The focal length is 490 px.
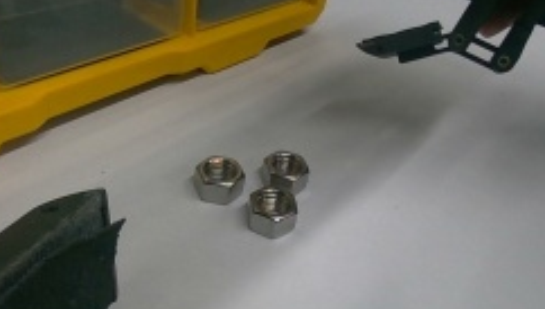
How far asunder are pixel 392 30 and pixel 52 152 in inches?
12.10

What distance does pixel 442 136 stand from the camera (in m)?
0.31

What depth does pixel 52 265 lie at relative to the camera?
0.07m

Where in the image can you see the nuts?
(273, 217)

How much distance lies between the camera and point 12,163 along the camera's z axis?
0.23 m

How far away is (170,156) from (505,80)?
291 mm

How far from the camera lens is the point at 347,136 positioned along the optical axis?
0.957 ft

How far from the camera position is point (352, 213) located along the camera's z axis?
23.9 cm

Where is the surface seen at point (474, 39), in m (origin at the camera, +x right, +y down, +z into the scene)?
(0.094, -0.054, 0.225)

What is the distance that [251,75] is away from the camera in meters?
0.33

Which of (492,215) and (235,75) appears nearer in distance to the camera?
(492,215)

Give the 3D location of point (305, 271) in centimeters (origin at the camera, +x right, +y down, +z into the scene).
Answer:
(1.4, 5.0, 20.6)

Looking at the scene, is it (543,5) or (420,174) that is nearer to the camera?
(543,5)

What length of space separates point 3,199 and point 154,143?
0.241ft

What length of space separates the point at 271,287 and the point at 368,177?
95mm

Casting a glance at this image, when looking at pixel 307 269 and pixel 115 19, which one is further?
pixel 115 19

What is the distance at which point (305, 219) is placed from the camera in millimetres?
230

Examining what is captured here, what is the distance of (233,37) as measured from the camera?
31.7cm
